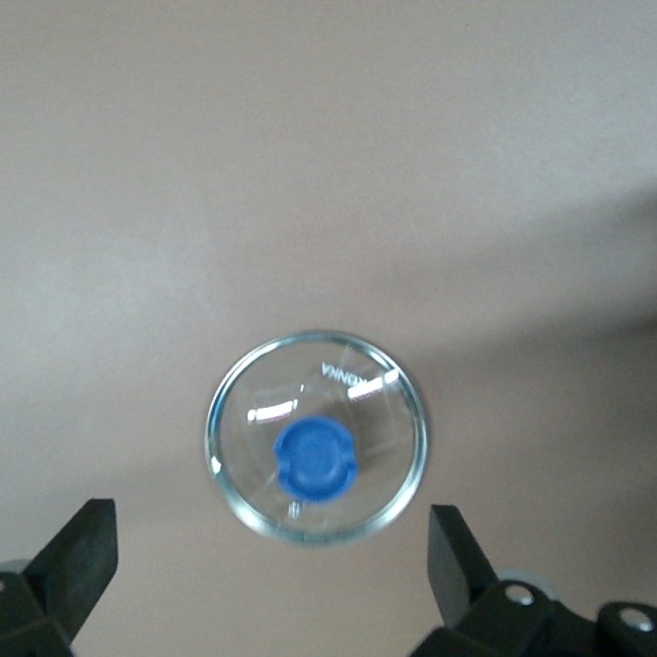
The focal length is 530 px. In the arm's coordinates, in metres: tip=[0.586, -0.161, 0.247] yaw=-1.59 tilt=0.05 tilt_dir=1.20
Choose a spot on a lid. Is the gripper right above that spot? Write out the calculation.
Lid: at (316, 438)
Spot straight below the gripper: (308, 390)
Gap right in the image ~ 0.008 m
Gap up in the image ~ -0.027 m
Image right, in the arm's axes = (cos(yaw), sin(yaw)) = (cos(-1.59), sin(-1.59)) = (-0.019, -1.000)
Image up, in the arm's axes = (-sin(yaw), cos(yaw)) = (1.000, -0.019)
Move = gap right * image right + gap up * image up = 0.008 * (-0.019, -1.000) + (-0.027) * (1.000, -0.019) = (-0.027, -0.007) m
Target = tip + move = (0.586, -0.161) + (-0.027, -0.007) = (0.559, -0.168) m
Length of the move = sqrt((-0.027)**2 + (-0.007)**2) = 0.028 m
Lined up (within 0.02 m)? 0.028 >= 0.02, so no
